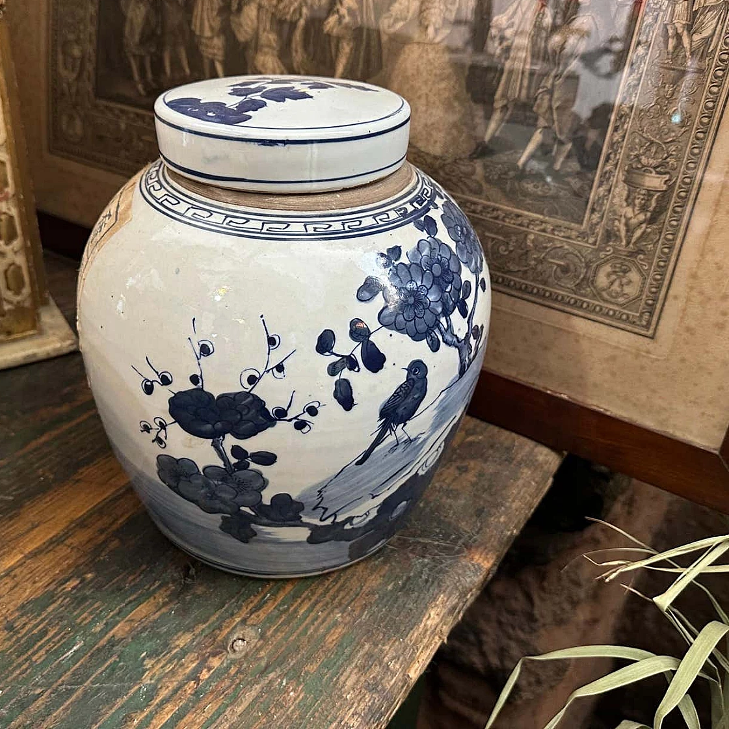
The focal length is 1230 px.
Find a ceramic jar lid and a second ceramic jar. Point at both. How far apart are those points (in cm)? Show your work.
Ceramic jar lid: pixel (281, 133), depth ≈ 67.4 cm
Second ceramic jar: pixel (283, 322), depth ≈ 66.8 cm
Gap in the image plane ≈ 10.3 cm
Depth gap = 67.4 - 66.8 = 0.6 cm
Distance = √(gap in the image plane² + depth gap²) = √(10.3² + 0.6²) = 10.3 cm
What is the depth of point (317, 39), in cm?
91.5
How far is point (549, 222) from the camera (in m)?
0.867
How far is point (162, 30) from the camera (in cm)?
100.1
